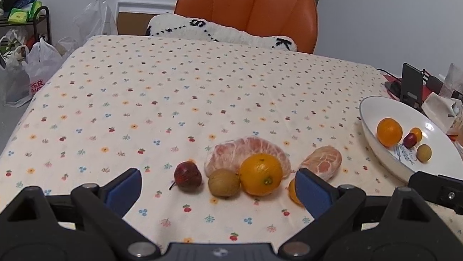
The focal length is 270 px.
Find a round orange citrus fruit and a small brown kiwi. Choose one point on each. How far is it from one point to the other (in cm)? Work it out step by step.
Round orange citrus fruit: pixel (260, 173), depth ~ 22.0 cm
Small brown kiwi: pixel (222, 181), depth ~ 22.1 cm
Offset in the image plane ~ 3.3 cm
Depth offset = 22.1 - 22.0 = 0.1 cm
Total distance = sqrt(offset in the image plane**2 + depth offset**2) = sqrt(3.3**2 + 0.1**2) = 3.3 cm
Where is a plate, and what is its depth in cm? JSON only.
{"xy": [437, 141], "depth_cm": 33.2}
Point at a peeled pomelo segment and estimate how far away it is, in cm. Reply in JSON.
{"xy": [226, 156], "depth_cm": 25.3}
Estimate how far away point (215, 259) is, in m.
0.056
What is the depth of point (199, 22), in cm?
79.6
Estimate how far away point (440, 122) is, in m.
0.405
